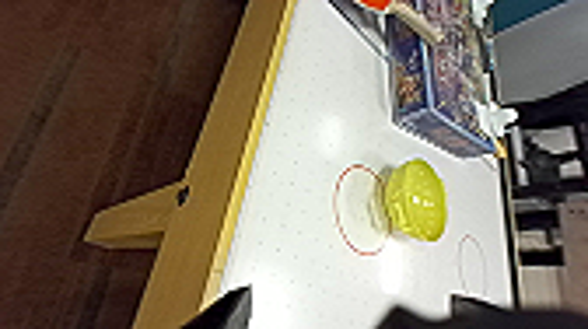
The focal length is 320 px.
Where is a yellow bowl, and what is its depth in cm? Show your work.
Pixel: (425, 211)
Opposite edges: (416, 162), (416, 236)
Apparent span = 236 − 162 = 74 px
Actual span ≈ 11.2 cm
Depth = focal length × actual span ÷ apparent span = 320 × 11.2 ÷ 74 = 48.4 cm
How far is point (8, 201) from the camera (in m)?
0.788
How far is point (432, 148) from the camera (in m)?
0.636
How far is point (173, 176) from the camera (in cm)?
106.4
